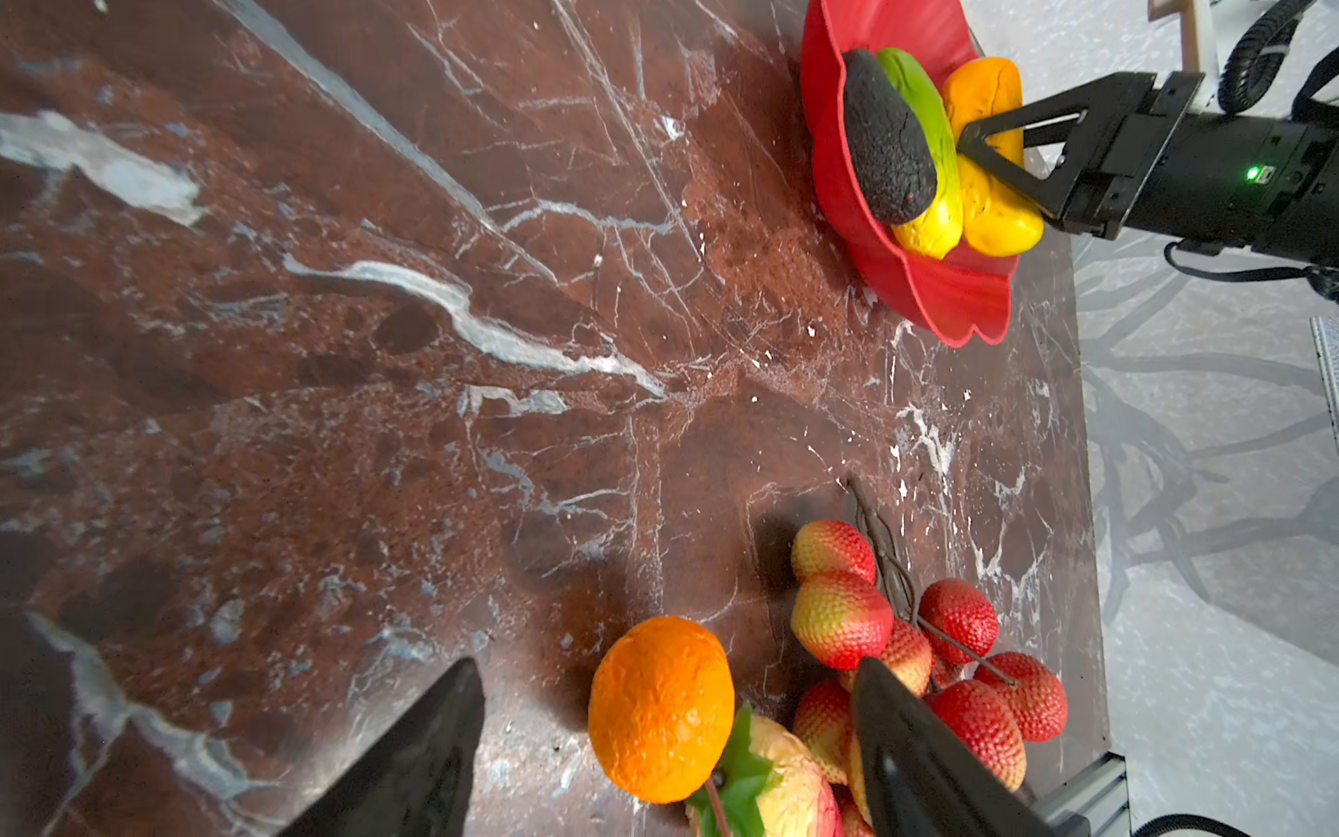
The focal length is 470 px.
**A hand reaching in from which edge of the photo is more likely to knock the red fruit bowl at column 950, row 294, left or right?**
right

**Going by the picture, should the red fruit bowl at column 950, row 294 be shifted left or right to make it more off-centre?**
right

